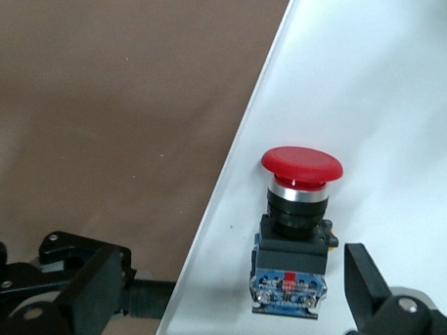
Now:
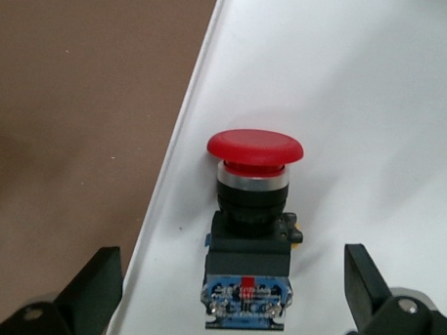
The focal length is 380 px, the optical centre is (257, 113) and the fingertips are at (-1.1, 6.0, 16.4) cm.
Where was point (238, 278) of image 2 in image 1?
[282, 273]
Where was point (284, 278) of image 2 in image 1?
[320, 276]
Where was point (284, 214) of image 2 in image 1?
[322, 221]
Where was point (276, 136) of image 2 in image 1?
[320, 155]
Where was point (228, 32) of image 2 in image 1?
[282, 63]
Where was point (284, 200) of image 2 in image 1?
[323, 210]
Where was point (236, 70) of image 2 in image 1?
[287, 95]
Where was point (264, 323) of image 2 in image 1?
[301, 312]
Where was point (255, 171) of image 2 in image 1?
[301, 185]
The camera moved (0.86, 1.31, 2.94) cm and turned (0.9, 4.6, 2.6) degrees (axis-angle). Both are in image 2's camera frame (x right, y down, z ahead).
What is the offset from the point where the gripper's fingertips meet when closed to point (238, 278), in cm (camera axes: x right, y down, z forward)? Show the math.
Match in image 1: (282, 273)
Lens distortion: small
Without the rotation = (282, 273) rotated by (-0.9, -4.6, -2.6) degrees = (259, 279)
Parallax in x = 259 − 238 = 21 px
Pixels from centre = 259 − 257 = 2 px
Depth = (focal length × move right − pixels from centre × move ahead) / parallax = (380 × 0.86 − 2 × 2.94) / 21 = (326.8 − 5.88) / 21 = 320.92 / 21 = 15.3 cm
Right of the camera = (x − centre x) × depth / focal length = (238 − 257) × 15.3 / 380 = -0.8 cm
Down from the camera = (y − centre y) × depth / focal length = (278 − 113) × 15.3 / 380 = 6.6 cm
From the fingertips = (right, down, depth) − fingertips = (-0.8, 6.6, 15.3) − (-1.1, 6.0, 16.4) = (0.3, 0.6, -1.1) cm
If I closed now, would that point be between the fingertips? yes
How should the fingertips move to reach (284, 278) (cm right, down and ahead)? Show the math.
Match in image 1: (320, 276)
Lens distortion: small
Without the rotation = (320, 276) rotated by (-0.9, -4.6, -2.6) degrees = (297, 279)
Parallax in x = 297 − 284 = 13 px
Pixels from centre = 297 − 257 = 40 px
Depth = (focal length × move right − pixels from centre × move ahead) / parallax = (380 × 0.86 − 40 × 2.94) / 13 = (326.8 − 117.6) / 13 = 209.2 / 13 = 16.1 cm
Right of the camera = (x − centre x) × depth / focal length = (284 − 257) × 16.1 / 380 = 1.1 cm
Down from the camera = (y − centre y) × depth / focal length = (278 − 113) × 16.1 / 380 = 7.0 cm
From the fingertips = (right, down, depth) − fingertips = (1.1, 7.0, 16.1) − (-1.1, 6.0, 16.4) = (2.2, 1.0, -0.3) cm
If I closed now, would that point be between the fingertips? maybe
